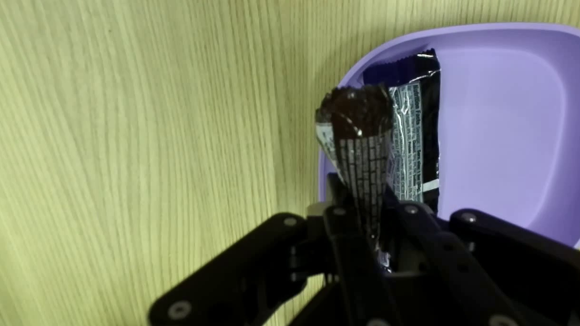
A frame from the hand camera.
### between the brown-wrapped bar at <360, 119> and the spot at <175, 137> which is further from camera
The spot at <175, 137>.

### What's the distance from my viewpoint to the purple tray at <503, 134>? Round it.
0.24 m.

### What is the Euclidean distance between the dark-wrapped bar at <408, 130> and the brown-wrapped bar at <360, 119>? Round it.
0.10 m.

